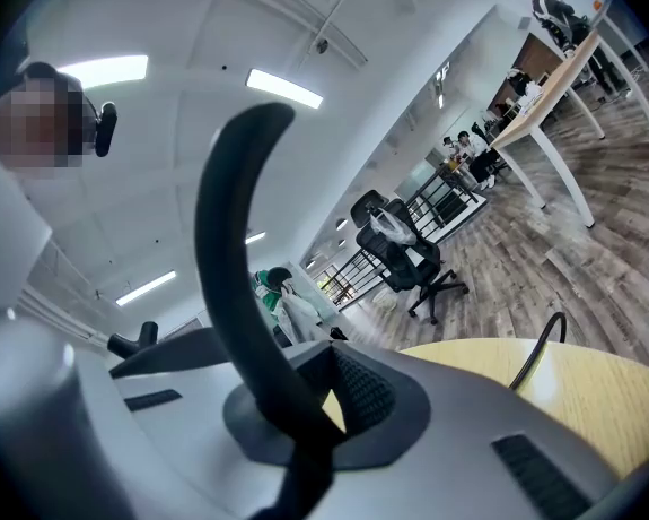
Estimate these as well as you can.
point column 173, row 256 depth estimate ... 3.292 metres
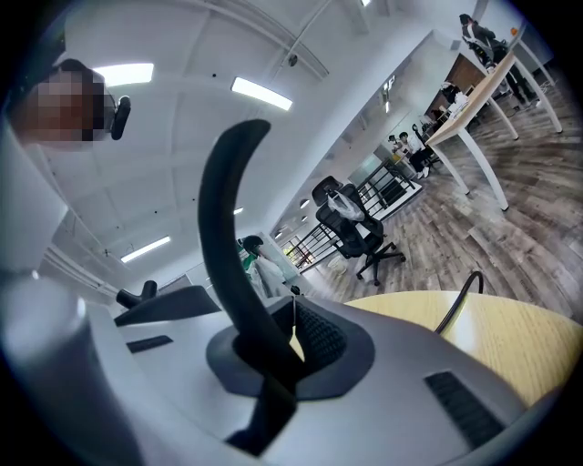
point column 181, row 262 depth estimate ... 3.620 metres
